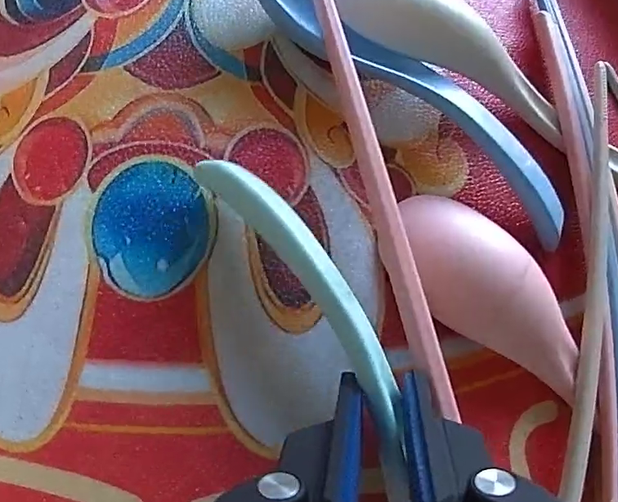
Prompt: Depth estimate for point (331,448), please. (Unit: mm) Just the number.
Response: 90

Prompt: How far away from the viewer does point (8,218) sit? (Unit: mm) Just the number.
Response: 125

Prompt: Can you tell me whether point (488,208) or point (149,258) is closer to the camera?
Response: point (149,258)

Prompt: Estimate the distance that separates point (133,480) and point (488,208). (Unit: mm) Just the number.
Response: 138

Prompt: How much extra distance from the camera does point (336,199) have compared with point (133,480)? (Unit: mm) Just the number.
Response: 35

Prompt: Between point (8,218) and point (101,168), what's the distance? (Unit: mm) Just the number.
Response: 31

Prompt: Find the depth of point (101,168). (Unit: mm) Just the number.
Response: 136

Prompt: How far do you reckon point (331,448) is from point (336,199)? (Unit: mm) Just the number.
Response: 80

